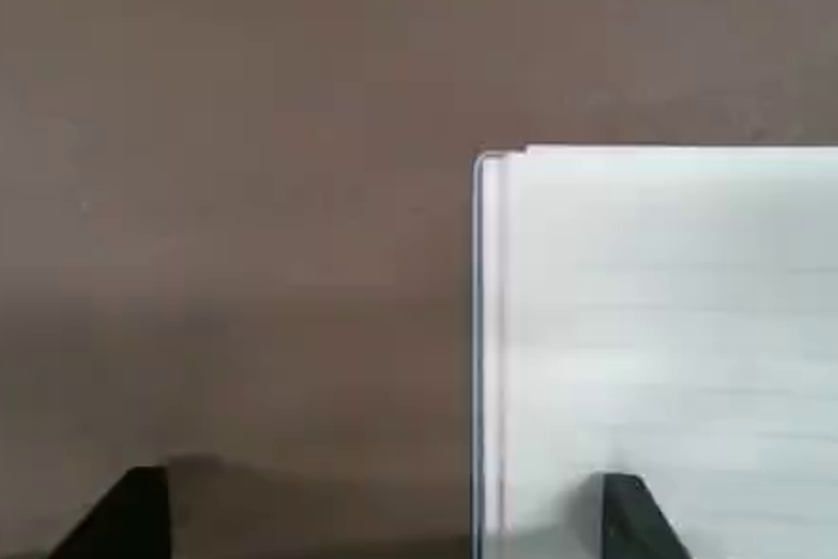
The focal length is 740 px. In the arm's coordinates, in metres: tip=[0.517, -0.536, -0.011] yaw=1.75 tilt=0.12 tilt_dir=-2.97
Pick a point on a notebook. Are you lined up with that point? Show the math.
Notebook: pixel (778, 335)
Spot straight below the gripper: (389, 480)
Offset right in the picture: about 0.078 m
Offset up in the picture: about 0.033 m
Picture right, in the arm's axes = (cos(yaw), sin(yaw)) = (cos(1.75), sin(1.75)) = (-0.178, 0.984)
Picture up, in the arm's axes = (-sin(yaw), cos(yaw)) = (-0.984, -0.178)
Move = offset right * picture right + offset up * picture up = 0.078 * (-0.178, 0.984) + 0.033 * (-0.984, -0.178) = (-0.046, 0.071) m
New position = tip + move = (0.517, -0.536) + (-0.046, 0.071) = (0.471, -0.465) m
Distance to move = sqrt((-0.046)^2 + 0.071^2) = 0.085 m
Lined up (within 0.02 m)? 0.085 >= 0.02, so no
